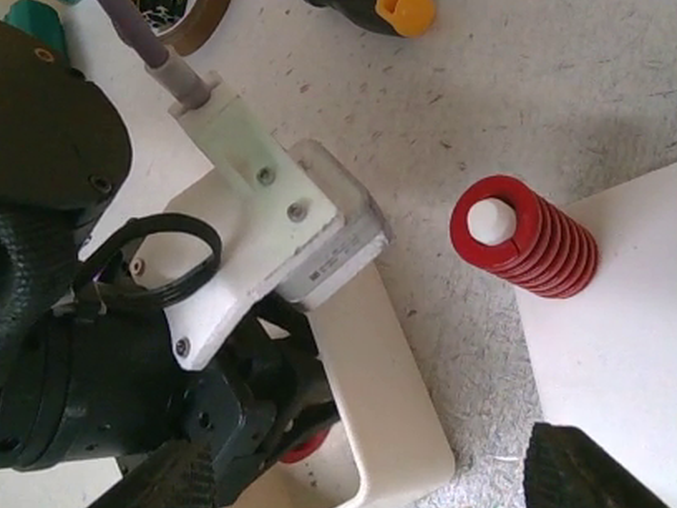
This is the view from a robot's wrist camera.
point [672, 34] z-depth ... 24.0 centimeters.
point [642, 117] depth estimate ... 24.0 centimeters.
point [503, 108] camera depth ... 28.1 centimeters.
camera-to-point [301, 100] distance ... 36.9 centimeters.
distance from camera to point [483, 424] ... 25.5 centimeters.
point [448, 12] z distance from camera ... 31.3 centimeters.
